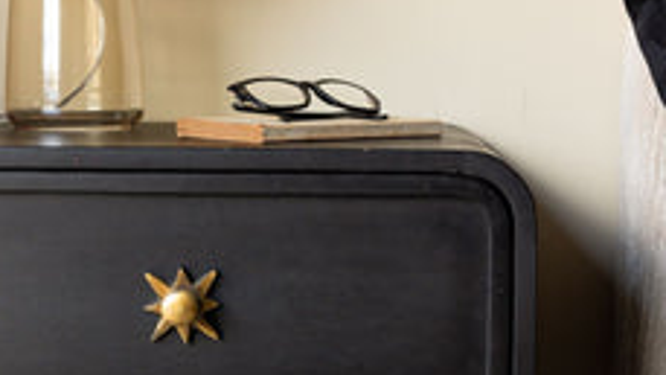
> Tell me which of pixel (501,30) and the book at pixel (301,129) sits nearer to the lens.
book at pixel (301,129)
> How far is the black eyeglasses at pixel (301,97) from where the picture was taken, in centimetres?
197.6
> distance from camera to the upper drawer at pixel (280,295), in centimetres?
166.8
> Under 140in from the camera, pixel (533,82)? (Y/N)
Y
